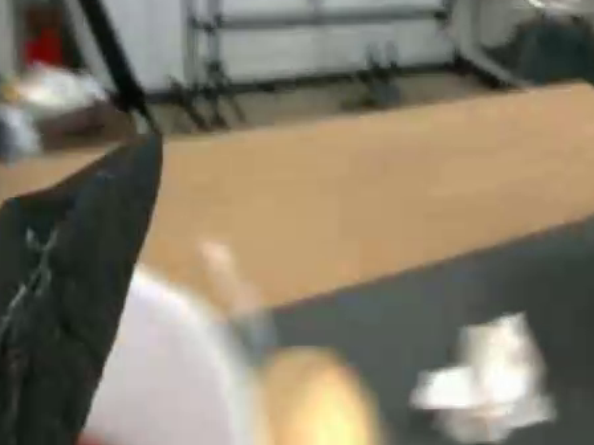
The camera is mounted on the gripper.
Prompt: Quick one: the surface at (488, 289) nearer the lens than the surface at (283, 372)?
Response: Nope

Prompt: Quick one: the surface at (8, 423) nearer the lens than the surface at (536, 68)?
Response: Yep

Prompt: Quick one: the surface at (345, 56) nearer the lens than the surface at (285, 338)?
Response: Nope

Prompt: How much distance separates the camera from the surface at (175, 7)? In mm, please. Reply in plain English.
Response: The camera's distance to the surface at (175, 7) comes out to 2879 mm.

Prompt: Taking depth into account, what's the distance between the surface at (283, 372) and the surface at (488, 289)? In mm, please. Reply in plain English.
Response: The surface at (488, 289) lies at a distance from the surface at (283, 372) of about 228 mm.

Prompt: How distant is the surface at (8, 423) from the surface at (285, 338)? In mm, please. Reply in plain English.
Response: Going straight from the surface at (285, 338) to the surface at (8, 423) covers 365 mm.

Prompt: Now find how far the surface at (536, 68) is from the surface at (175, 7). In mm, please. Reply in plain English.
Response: The real-world distance between the surface at (175, 7) and the surface at (536, 68) is approximately 1610 mm.

